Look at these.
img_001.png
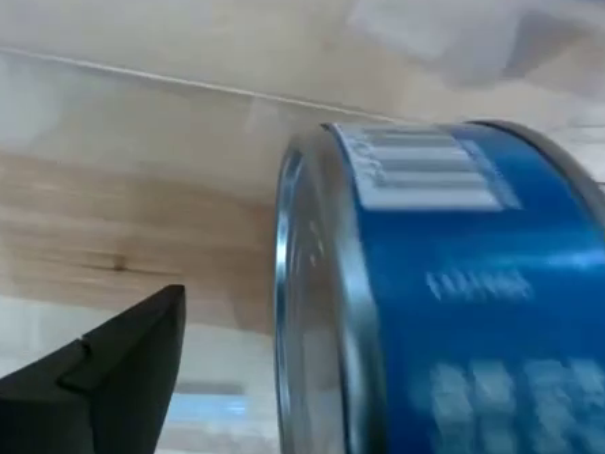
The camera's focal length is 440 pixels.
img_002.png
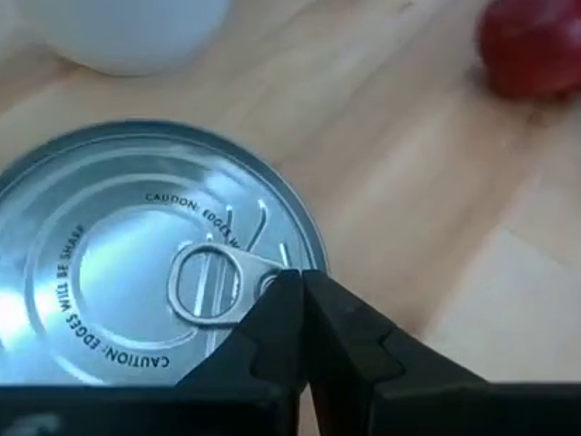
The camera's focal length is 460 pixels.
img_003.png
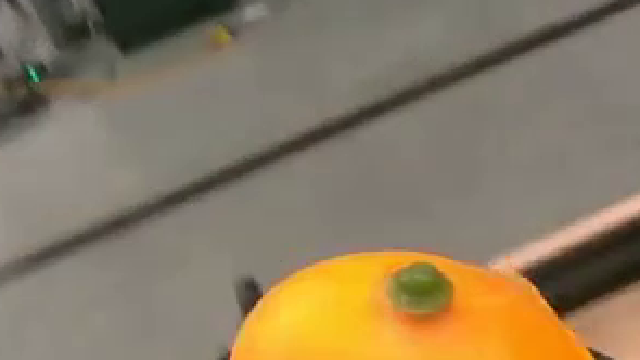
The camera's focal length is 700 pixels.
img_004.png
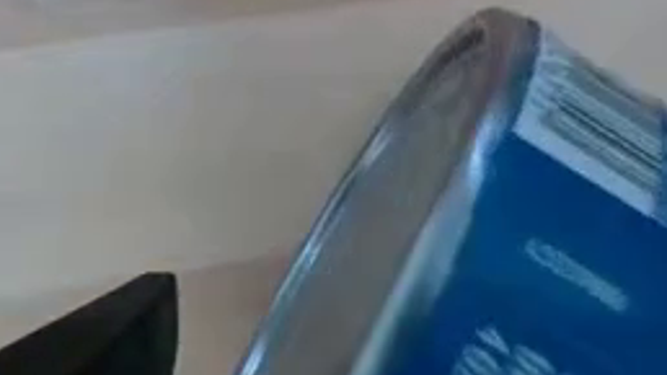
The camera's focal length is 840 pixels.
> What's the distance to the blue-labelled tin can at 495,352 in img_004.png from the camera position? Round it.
8 centimeters
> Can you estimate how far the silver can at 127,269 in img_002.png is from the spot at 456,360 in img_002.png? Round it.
10 centimeters
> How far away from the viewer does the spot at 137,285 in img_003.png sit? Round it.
170 centimeters
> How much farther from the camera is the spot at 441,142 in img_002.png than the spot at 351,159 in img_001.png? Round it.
12 centimeters
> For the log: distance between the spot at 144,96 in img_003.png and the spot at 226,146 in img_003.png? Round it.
51 centimeters
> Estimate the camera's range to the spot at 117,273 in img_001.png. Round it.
12 centimeters
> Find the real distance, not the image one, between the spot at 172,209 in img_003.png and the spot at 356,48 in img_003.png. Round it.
79 centimeters
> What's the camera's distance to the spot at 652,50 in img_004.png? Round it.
16 centimeters
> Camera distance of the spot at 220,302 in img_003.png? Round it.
158 centimeters
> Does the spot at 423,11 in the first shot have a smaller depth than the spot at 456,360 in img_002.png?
yes
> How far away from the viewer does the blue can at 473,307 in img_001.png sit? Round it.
5 centimeters
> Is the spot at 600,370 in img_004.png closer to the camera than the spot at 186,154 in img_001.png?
yes
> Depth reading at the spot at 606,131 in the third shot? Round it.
166 centimeters
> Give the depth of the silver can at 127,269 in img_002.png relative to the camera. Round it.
11 centimeters
